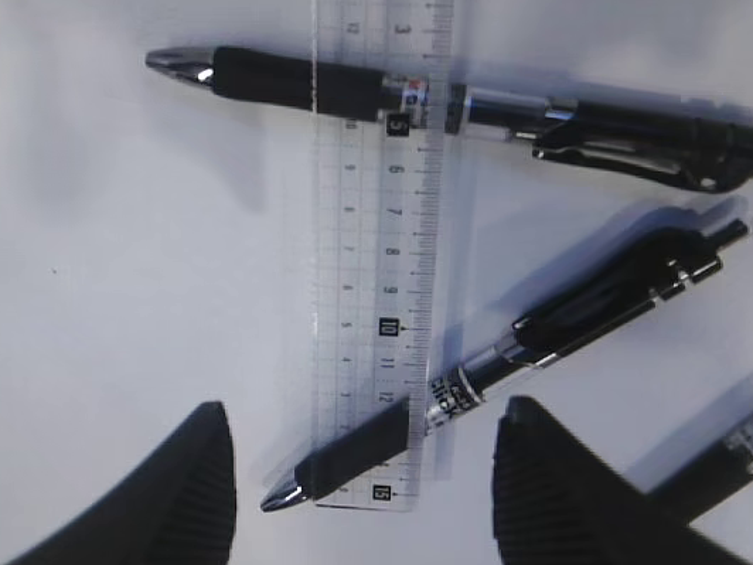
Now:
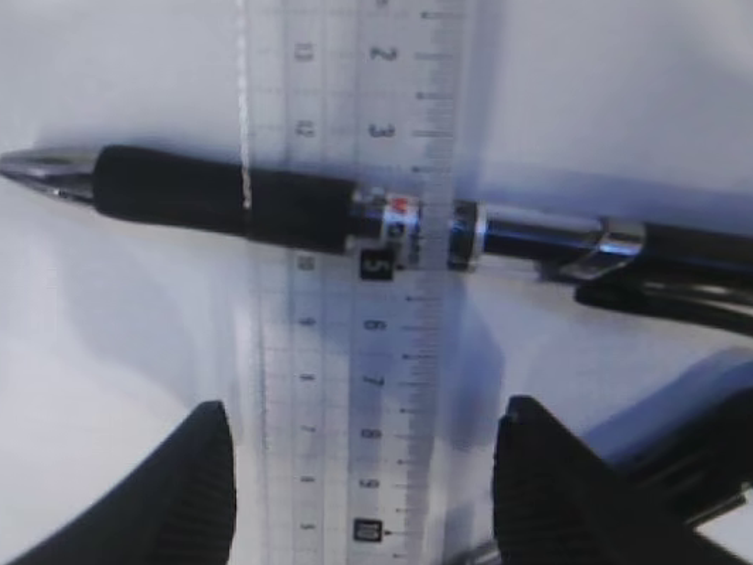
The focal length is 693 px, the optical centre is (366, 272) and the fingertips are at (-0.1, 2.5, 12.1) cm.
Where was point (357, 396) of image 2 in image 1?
[383, 222]
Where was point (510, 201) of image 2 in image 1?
[488, 88]
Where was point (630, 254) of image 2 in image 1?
[566, 118]
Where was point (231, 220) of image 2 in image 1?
[302, 99]
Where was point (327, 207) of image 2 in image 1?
[366, 87]
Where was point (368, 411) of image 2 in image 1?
[391, 234]
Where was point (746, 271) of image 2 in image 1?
[648, 133]
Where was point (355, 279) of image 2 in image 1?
[384, 136]
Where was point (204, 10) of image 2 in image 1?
out of view
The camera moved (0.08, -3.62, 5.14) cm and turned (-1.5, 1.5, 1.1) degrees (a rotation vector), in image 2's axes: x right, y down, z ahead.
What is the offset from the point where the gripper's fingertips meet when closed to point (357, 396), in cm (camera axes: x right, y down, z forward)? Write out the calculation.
In image 1: (383, 222)
Lens distortion: small
With the camera's turn undone = (383, 222) rotated by (1.5, -1.5, -1.1) degrees = (364, 204)
Parallax in y = 204 - 396 = -192 px
Pixels from centre = 204 - 272 = -68 px
Depth = (focal length × move down - pixels from centre × move ahead) / parallax = (693 × (-3.62) - (-68) × 5.14) / (-192) = (-2508.66 - (-349.52)) / (-192) = -2159.14 / (-192) = 11.2 cm
Right of the camera = (x - centre x) × depth / focal length = (357 - 366) × 11.2 / 693 = -0.1 cm
Down from the camera = (y - centre y) × depth / focal length = (396 - 272) × 11.2 / 693 = 2.0 cm
From the fingertips = (right, down, depth) - fingertips = (-0.1, 2.0, 11.2) - (-0.1, 2.5, 12.1) = (0.0, -0.5, -0.9) cm
If I closed now, would that point be between the fingertips? yes
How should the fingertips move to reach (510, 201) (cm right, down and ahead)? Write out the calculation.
In image 1: (488, 88)
Lens distortion: small
With the camera's turn undone = (488, 88) rotated by (1.5, -1.5, -1.1) degrees = (466, 67)
Parallax in y = 67 - 201 = -134 px
Pixels from centre = 67 - 272 = -205 px
Depth = (focal length × move down - pixels from centre × move ahead) / parallax = (693 × (-3.62) - (-205) × 5.14) / (-134) = (-2508.66 - (-1053.7)) / (-134) = -1454.96 / (-134) = 10.9 cm
Right of the camera = (x - centre x) × depth / focal length = (510 - 366) × 10.9 / 693 = 2.3 cm
Down from the camera = (y - centre y) × depth / focal length = (201 - 272) × 10.9 / 693 = -1.1 cm
From the fingertips = (right, down, depth) - fingertips = (2.3, -1.1, 10.9) - (-0.1, 2.5, 12.1) = (2.4, -3.6, -1.2) cm
If I closed now, would that point be between the fingertips? no
